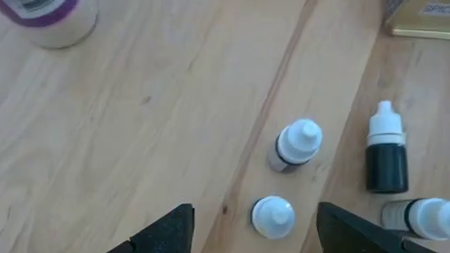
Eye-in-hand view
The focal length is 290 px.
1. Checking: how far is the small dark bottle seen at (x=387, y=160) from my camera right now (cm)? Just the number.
14.2
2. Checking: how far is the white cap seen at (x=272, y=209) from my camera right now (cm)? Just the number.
13.2
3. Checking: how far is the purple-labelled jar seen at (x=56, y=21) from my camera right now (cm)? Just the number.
15.0
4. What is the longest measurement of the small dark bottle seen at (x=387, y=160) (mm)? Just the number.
49
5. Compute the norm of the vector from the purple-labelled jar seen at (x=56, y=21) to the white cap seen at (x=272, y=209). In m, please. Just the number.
0.148
